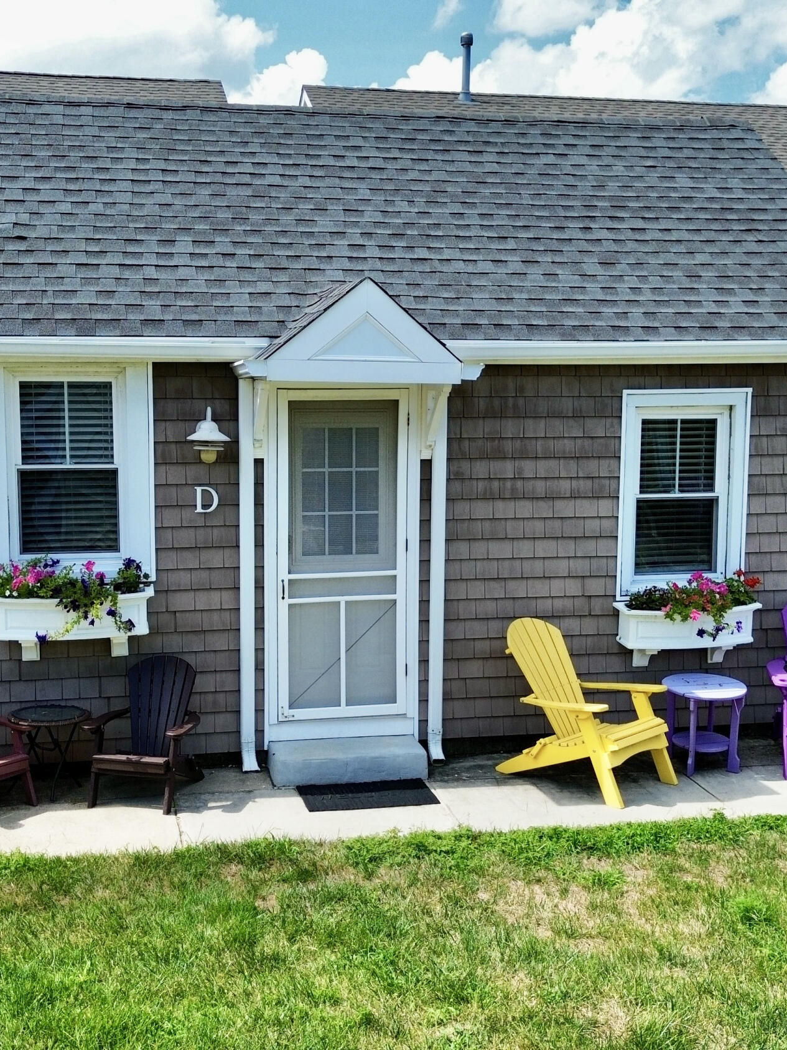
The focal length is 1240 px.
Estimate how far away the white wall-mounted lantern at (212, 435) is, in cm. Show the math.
Opposite edges: (210, 407), (211, 463)
Actual span ≈ 32.2 cm
Span in the image = √((211 − 210)² + (463 − 407)²) = 56 px
Distance from the camera = focal length × actual span ÷ span in the image = 1240 × 32.2 ÷ 56 = 713.0 cm
